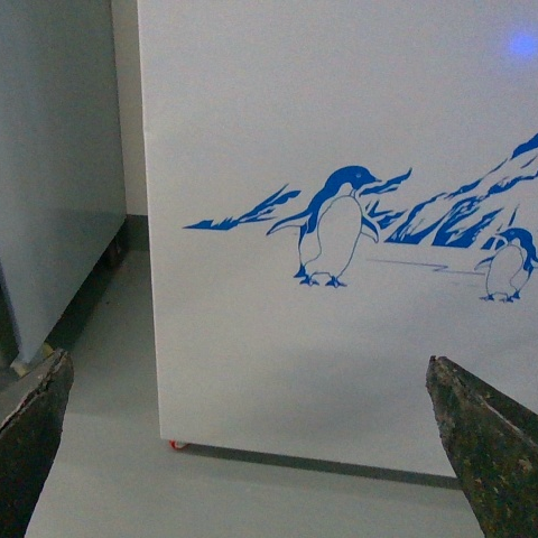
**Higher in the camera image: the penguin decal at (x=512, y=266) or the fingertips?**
the penguin decal at (x=512, y=266)

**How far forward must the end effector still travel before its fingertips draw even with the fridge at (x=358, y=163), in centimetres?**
29.4 centimetres

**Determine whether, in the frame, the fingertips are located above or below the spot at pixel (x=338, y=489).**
above

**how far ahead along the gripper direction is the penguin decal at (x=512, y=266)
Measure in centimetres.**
27.4 centimetres

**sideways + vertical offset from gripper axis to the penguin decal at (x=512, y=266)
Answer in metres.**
right 0.266 metres; down 0.124 metres

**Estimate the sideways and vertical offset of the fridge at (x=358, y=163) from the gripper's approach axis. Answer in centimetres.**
right 11.7 centimetres; down 3.6 centimetres

